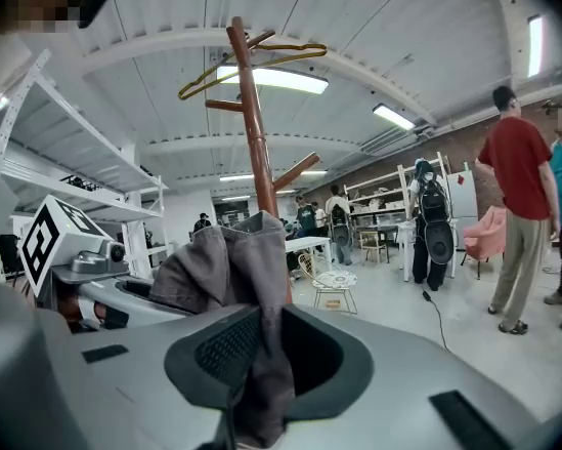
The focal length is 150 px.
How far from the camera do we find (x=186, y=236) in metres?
4.339

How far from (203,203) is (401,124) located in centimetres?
529.8

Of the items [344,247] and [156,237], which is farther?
[156,237]

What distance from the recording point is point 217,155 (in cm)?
323.7

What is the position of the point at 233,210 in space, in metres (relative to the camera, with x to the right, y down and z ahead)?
(-1.419, -0.436, 4.527)

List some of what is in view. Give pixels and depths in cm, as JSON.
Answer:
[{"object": "rack", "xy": [256, 142], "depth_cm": 24.0}]

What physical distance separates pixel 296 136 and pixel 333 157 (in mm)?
1552

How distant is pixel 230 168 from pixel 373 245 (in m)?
3.931

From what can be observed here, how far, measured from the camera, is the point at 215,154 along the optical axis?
315.2 cm

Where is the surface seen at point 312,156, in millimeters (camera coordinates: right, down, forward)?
(54, -117, 249)

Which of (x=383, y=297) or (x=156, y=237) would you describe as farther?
(x=156, y=237)

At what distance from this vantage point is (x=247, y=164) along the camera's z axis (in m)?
3.934

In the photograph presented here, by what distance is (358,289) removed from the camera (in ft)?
6.261

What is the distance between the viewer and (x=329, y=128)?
296.7cm

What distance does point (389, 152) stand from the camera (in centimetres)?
362.8

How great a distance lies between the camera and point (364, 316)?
4.413 ft

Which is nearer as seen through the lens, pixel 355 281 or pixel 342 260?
pixel 355 281

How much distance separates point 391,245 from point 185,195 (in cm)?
587.8
